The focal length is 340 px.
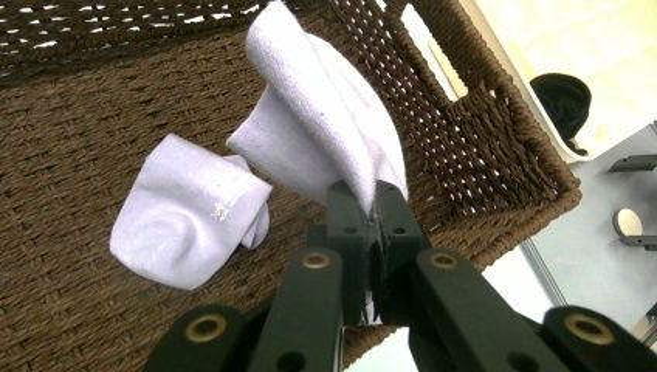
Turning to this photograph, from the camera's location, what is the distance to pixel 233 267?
24.3 cm

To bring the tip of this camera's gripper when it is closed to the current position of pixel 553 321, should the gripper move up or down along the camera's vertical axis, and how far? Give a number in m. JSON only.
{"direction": "down", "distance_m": 0.017}

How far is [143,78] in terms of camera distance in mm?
260

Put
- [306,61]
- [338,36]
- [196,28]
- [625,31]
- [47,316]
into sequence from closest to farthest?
[306,61] → [47,316] → [196,28] → [338,36] → [625,31]

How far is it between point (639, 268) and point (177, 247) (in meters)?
0.46

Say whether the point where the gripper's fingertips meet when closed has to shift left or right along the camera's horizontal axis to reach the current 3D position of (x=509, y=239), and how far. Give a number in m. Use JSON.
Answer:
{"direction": "right", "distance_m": 0.087}

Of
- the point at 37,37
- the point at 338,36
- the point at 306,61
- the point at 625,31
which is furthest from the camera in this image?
the point at 625,31

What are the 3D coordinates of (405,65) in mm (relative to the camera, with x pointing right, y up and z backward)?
(63, 98, -274)

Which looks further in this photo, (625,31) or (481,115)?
(625,31)

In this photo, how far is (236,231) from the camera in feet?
0.77

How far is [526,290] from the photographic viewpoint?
1.029 ft

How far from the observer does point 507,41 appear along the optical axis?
37.5cm

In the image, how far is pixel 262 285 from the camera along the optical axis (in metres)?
0.24

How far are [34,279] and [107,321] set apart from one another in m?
0.05

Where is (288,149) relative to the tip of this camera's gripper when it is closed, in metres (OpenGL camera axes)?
(-0.025, 0.020, -0.010)

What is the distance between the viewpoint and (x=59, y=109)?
237 millimetres

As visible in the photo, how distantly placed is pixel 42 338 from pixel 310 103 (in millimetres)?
230

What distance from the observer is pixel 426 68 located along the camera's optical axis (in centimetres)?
25.8

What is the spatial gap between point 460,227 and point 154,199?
0.23 metres

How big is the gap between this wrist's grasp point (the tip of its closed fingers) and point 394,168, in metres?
0.03

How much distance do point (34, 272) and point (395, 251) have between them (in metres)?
0.24

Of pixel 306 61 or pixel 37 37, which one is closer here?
pixel 306 61

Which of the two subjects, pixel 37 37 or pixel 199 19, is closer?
pixel 37 37

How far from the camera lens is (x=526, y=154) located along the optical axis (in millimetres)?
216

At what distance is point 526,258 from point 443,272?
0.31 meters

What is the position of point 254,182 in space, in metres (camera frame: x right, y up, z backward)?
(-0.053, 0.002, -0.243)

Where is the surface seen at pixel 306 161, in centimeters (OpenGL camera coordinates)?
(-0.8, 0.9, -12.3)
